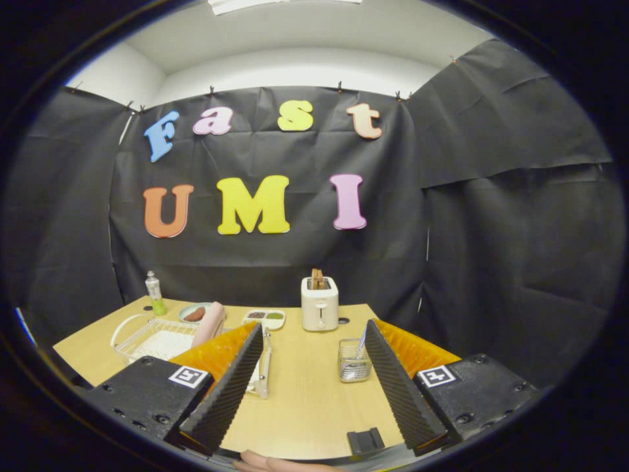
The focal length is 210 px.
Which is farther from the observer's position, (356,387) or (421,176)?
(421,176)

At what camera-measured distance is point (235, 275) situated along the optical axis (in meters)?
0.934

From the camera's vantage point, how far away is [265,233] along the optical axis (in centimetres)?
95.1

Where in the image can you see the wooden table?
(303,407)

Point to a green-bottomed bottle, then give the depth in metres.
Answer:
[155,294], 0.641 metres

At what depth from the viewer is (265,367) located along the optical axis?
1.341ft

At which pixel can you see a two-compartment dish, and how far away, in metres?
[265,318], 0.726 metres

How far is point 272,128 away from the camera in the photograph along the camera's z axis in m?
0.932

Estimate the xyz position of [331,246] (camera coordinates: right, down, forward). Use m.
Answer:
(0.082, 0.055, 0.992)

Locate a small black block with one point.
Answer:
(363,440)

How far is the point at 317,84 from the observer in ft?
3.113

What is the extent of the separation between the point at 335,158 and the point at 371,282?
0.736m

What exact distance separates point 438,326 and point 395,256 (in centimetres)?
48.3

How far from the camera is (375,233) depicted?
1.018m

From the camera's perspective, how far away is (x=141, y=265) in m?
0.853

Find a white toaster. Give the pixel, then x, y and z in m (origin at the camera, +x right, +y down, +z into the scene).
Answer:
(320, 303), at (0.017, 0.246, 0.637)

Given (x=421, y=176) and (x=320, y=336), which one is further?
(x=421, y=176)

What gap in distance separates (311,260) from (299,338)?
1.491ft

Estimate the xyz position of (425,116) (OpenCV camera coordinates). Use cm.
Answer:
(61.9, -77.9, 87.2)

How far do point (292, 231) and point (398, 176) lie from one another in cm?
64.5

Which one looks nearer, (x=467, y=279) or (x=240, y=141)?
(x=467, y=279)

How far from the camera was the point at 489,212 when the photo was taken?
22.74 inches

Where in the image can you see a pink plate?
(208, 324)
